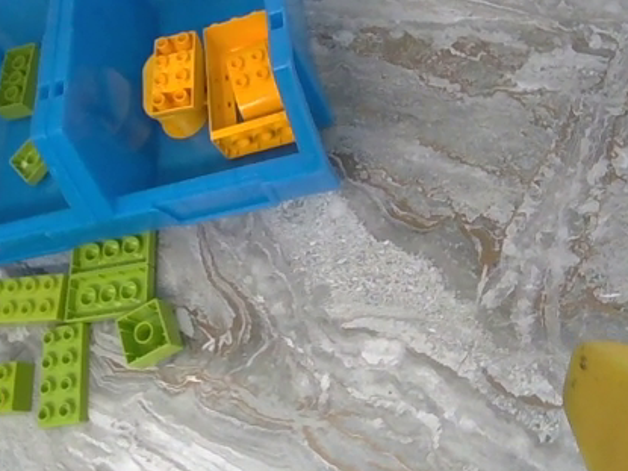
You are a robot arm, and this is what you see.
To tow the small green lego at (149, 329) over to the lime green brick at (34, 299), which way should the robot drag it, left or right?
left
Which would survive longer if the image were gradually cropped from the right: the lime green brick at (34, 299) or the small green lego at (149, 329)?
the lime green brick
